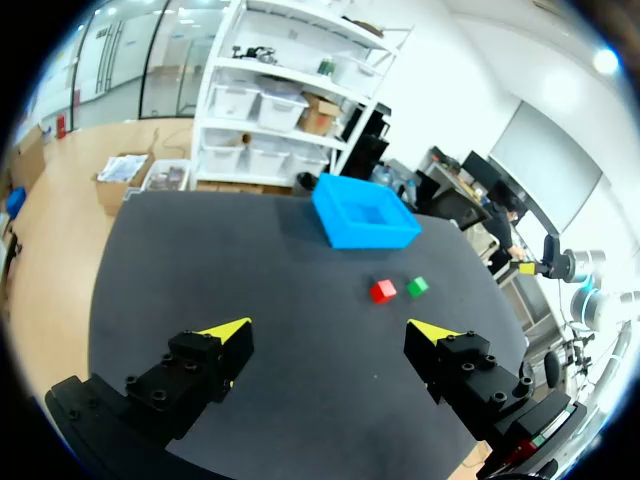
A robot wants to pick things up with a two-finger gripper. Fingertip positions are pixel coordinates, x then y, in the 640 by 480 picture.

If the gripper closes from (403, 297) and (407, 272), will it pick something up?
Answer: No

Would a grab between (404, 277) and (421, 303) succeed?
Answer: Yes

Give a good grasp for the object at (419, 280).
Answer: [[413, 276], [413, 303]]

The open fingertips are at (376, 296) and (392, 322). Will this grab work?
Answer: No

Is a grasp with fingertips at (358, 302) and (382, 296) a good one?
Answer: No

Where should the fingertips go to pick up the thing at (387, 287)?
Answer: [[369, 282], [385, 308]]

